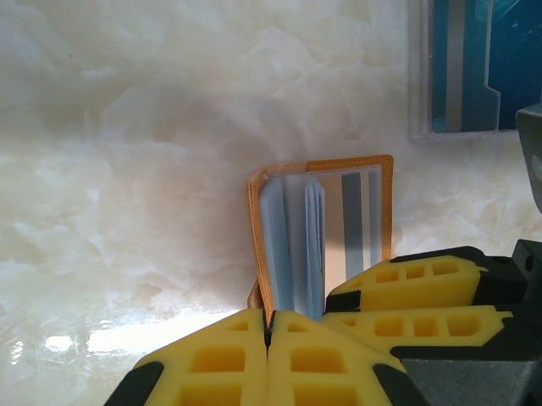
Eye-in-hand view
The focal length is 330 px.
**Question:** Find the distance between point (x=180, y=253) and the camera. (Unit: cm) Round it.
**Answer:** Roughly 18 centimeters.

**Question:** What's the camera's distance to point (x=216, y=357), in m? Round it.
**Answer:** 0.07 meters.

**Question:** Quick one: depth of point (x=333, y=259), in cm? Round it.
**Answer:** Around 21 centimeters.

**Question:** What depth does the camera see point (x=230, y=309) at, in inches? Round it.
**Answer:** That's 8 inches.

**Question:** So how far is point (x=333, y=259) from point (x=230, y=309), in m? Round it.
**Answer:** Somewhere around 0.07 meters.

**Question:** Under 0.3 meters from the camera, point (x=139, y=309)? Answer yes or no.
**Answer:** Yes

